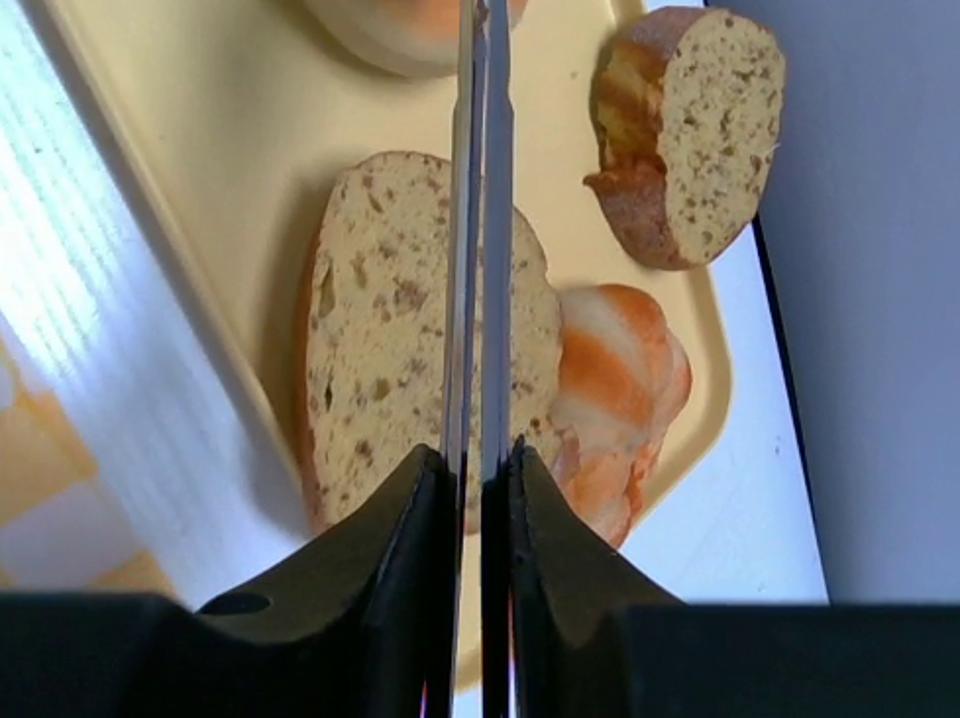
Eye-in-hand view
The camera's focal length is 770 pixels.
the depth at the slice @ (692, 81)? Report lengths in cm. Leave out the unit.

30.6

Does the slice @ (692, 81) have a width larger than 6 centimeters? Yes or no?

Yes

